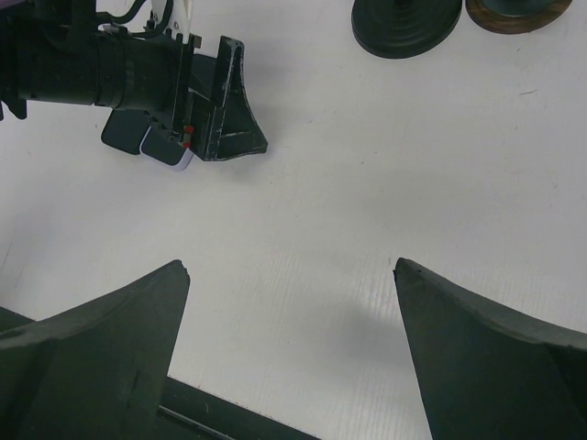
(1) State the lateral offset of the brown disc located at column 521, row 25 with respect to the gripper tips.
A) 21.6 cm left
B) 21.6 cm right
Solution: B
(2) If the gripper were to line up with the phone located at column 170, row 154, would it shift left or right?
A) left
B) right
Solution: A
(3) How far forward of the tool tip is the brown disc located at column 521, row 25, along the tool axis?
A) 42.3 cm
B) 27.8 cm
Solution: B
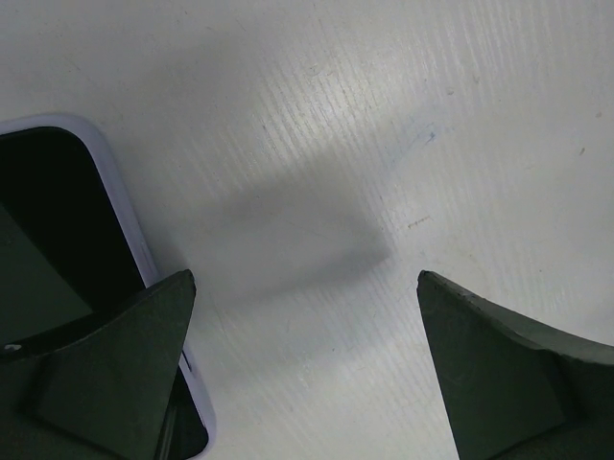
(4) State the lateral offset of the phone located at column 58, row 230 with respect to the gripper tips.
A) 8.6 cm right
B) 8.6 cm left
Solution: B
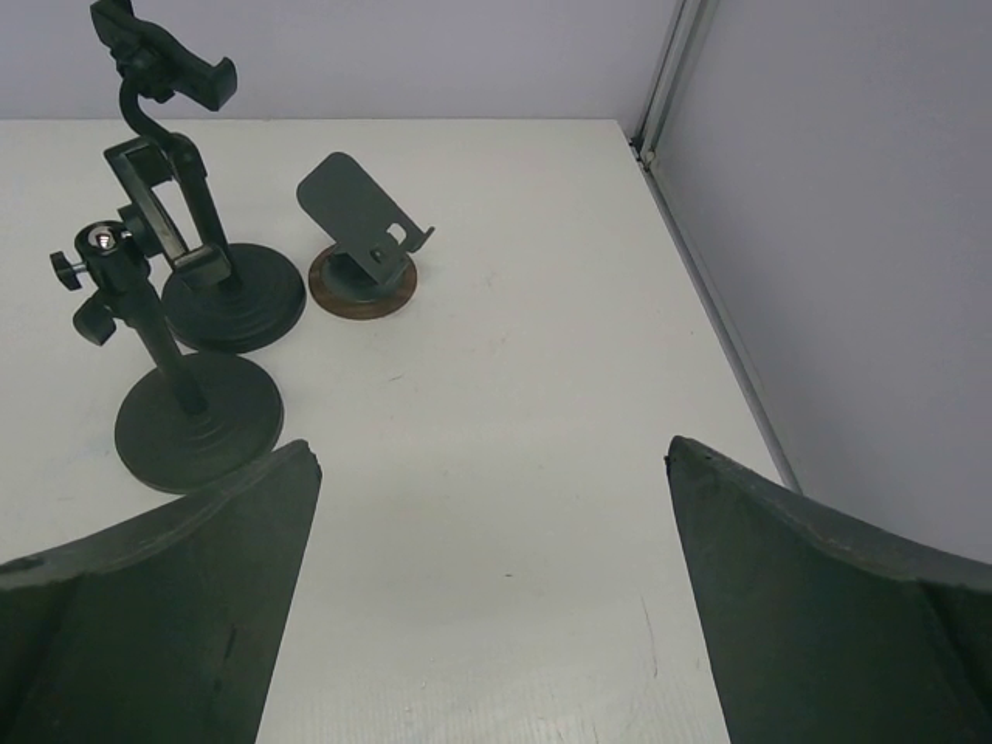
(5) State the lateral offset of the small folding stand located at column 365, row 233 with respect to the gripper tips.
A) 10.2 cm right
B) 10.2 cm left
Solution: B
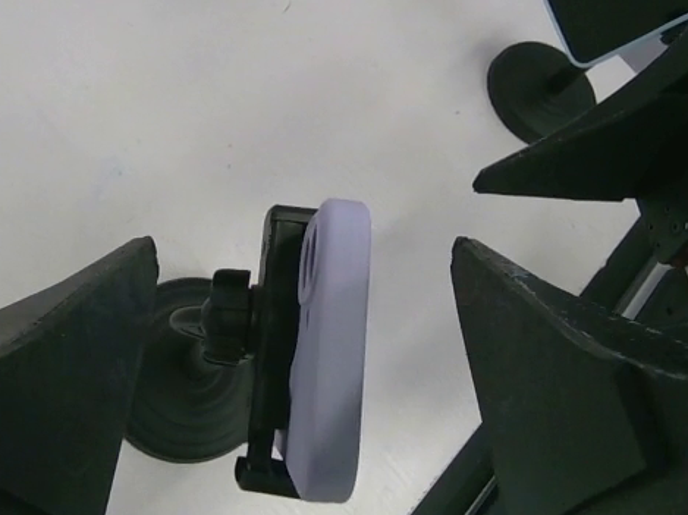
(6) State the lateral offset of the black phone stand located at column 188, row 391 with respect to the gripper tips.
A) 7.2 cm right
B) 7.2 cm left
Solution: B
